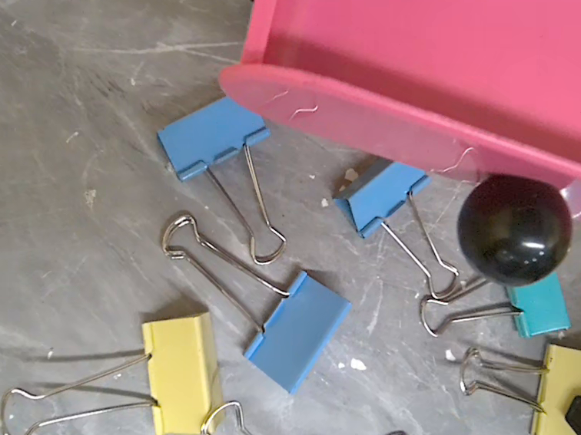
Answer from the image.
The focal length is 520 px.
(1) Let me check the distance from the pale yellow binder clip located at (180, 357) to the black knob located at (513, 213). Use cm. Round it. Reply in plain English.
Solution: The segment joining the pale yellow binder clip located at (180, 357) and the black knob located at (513, 213) has a length of 16 cm.
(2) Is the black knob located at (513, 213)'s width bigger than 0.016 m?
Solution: yes
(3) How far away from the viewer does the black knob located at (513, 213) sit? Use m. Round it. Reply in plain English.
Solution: The black knob located at (513, 213) has a depth from the camera of 0.14 m.
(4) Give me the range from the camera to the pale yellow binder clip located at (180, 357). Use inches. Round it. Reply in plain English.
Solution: From the lens, the pale yellow binder clip located at (180, 357) is about 9 in away.
